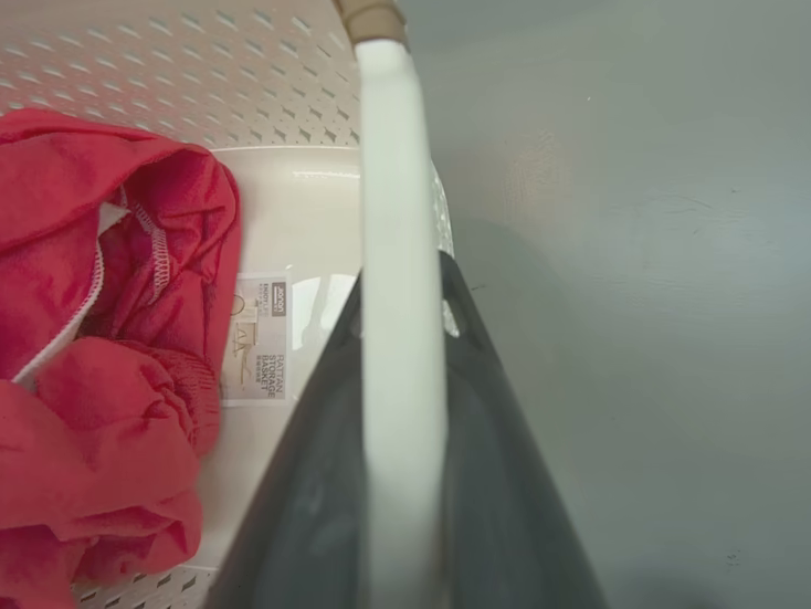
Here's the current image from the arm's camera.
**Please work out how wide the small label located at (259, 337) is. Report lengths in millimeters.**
25 mm

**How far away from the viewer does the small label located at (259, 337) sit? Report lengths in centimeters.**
22.2 cm

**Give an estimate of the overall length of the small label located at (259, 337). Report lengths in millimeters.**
49 mm

